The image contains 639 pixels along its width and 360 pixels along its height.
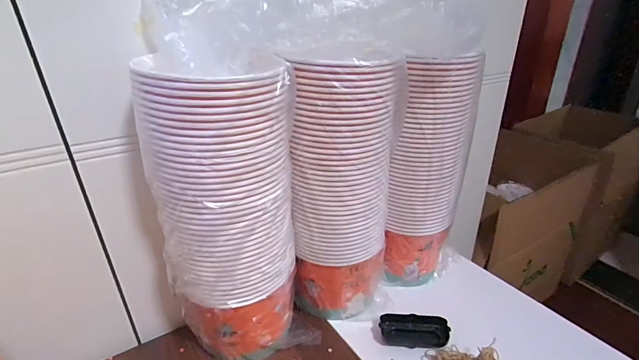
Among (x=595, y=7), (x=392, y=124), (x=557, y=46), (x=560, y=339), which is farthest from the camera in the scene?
(x=595, y=7)

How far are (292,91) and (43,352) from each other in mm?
511

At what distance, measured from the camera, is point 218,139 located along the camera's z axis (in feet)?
1.235

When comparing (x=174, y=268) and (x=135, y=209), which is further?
(x=135, y=209)

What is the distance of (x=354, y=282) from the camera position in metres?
0.579

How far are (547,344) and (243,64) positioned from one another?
72.2cm

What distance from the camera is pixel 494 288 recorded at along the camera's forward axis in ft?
2.374

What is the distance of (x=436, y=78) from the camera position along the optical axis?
49.8 centimetres

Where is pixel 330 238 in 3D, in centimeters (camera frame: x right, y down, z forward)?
(1.6, 8.5, 52.8)

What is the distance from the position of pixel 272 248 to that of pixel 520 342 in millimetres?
574

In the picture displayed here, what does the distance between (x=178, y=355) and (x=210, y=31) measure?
18.60 inches

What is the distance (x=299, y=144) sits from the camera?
1.554 ft

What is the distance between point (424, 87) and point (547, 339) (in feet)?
1.763

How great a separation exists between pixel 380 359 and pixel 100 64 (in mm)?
569

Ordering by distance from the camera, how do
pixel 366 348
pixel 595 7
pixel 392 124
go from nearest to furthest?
pixel 392 124, pixel 366 348, pixel 595 7

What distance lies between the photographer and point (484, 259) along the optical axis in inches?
43.43

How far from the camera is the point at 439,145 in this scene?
54.5 centimetres

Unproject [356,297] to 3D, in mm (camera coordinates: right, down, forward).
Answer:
(63, 198, 605)

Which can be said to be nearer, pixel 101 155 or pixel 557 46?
pixel 101 155

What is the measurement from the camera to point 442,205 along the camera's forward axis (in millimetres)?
600

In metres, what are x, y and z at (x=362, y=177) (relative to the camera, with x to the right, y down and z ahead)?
(0.058, -0.003, 0.489)

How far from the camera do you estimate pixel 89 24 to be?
0.473m

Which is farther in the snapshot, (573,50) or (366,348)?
(573,50)
